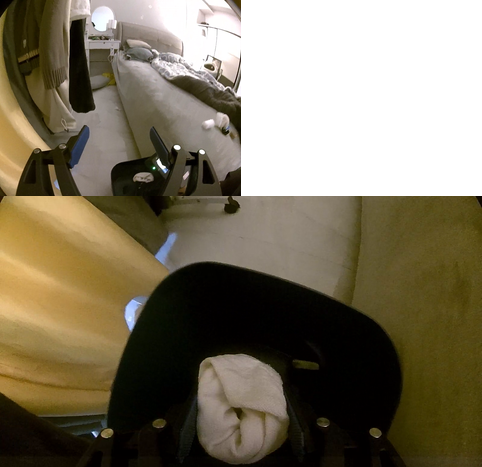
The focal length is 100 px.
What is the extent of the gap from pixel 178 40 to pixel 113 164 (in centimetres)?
243.8

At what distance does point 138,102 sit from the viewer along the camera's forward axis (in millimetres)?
600

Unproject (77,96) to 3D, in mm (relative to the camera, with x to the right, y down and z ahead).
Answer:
(-220, -9, 460)

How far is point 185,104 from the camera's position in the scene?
1.303 ft

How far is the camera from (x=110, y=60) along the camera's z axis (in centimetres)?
152.2

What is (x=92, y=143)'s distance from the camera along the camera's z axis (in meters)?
0.64

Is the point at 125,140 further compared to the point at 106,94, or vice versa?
the point at 106,94

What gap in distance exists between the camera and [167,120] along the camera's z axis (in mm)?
347

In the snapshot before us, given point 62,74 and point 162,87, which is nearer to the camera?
point 62,74

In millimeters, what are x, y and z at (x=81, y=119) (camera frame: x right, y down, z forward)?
(-360, 194, 827)

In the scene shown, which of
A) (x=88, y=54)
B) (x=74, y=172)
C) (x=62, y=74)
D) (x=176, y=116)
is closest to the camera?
(x=62, y=74)

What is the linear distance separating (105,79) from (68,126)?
1074 mm

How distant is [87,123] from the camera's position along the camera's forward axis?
0.80 m

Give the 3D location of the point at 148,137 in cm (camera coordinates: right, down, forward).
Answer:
(14.1, 19.5, 44.3)

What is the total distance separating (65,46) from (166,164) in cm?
36.6

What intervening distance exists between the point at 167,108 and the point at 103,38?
59.09 inches

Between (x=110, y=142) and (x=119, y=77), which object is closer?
(x=110, y=142)

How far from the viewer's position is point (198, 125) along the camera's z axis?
0.902 feet

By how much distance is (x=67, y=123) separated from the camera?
15.44 inches

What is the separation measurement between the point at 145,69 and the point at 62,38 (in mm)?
721

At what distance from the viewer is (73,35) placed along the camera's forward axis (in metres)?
0.32

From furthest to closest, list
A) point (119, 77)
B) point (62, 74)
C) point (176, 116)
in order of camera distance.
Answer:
point (119, 77)
point (176, 116)
point (62, 74)

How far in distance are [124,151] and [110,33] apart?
1.76 metres
